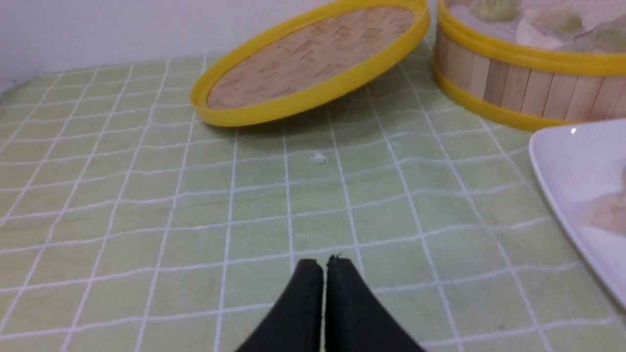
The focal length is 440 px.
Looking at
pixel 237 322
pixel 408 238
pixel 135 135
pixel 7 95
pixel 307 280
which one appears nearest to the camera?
pixel 307 280

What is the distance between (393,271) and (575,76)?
0.221 m

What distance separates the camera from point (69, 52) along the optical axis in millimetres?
579

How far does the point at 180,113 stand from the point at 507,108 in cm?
32.7

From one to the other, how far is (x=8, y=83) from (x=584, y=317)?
2.157ft

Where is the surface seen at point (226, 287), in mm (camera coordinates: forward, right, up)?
(297, -60, -71)

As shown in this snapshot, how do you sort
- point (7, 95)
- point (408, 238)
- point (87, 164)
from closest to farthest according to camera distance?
1. point (408, 238)
2. point (87, 164)
3. point (7, 95)

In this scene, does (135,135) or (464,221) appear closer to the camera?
(464,221)

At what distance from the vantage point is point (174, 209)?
358 millimetres

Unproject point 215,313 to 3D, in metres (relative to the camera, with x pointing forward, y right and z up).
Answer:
(0.282, -0.063, -0.084)

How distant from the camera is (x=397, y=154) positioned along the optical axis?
0.391 meters

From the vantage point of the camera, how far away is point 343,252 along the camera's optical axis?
0.313m

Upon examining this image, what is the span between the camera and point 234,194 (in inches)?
14.49

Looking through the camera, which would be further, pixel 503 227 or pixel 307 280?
pixel 503 227

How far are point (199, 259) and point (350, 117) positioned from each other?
8.29 inches

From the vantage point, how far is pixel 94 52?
582 millimetres

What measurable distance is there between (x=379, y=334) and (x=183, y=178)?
33.6cm

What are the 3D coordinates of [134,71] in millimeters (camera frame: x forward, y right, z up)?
(560, -229, 140)

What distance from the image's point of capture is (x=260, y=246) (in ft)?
1.058

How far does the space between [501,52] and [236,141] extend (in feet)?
0.823

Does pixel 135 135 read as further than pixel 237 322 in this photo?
Yes

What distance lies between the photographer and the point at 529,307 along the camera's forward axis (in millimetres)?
271

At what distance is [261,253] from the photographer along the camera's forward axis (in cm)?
31.8
